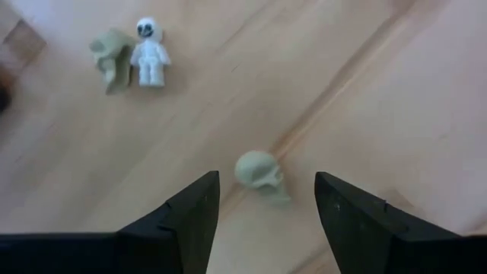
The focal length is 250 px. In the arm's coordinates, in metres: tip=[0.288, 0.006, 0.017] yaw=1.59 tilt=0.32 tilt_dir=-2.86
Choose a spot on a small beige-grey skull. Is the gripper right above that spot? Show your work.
Small beige-grey skull: pixel (259, 171)
Spot straight below the gripper: (268, 177)
Gap right in the picture ~ -0.005 m
Gap up in the picture ~ 0.003 m
Picture right, in the arm's axes = (cos(yaw), sin(yaw)) = (cos(1.59), sin(1.59)) = (-0.019, 1.000)
Picture up, in the arm's axes = (-sin(yaw), cos(yaw)) = (-1.000, -0.019)
Move = gap right * picture right + gap up * picture up = -0.005 * (-0.019, 1.000) + 0.003 * (-1.000, -0.019) = (-0.003, -0.005) m
Target = tip + move = (0.288, 0.006) + (-0.003, -0.005) = (0.285, 0.001) m
Distance to move = sqrt((-0.003)**2 + (-0.005)**2) = 0.006 m
Lined up (within 0.02 m)? 0.006 < 0.02, so yes
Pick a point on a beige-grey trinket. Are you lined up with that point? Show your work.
Beige-grey trinket: pixel (112, 58)
Spot straight below the gripper: (268, 177)
Gap right in the picture ~ -0.080 m
Gap up in the picture ~ 0.061 m
Picture right, in the arm's axes = (cos(yaw), sin(yaw)) = (cos(1.59), sin(1.59)) = (-0.019, 1.000)
Picture up, in the arm's axes = (-sin(yaw), cos(yaw)) = (-1.000, -0.019)
Move = gap right * picture right + gap up * picture up = -0.080 * (-0.019, 1.000) + 0.061 * (-1.000, -0.019) = (-0.059, -0.081) m
Target = tip + move = (0.288, 0.006) + (-0.059, -0.081) = (0.229, -0.075) m
Distance to move = sqrt((-0.059)**2 + (-0.081)**2) = 0.100 m
Lined up (within 0.02 m)? 0.100 >= 0.02, so no
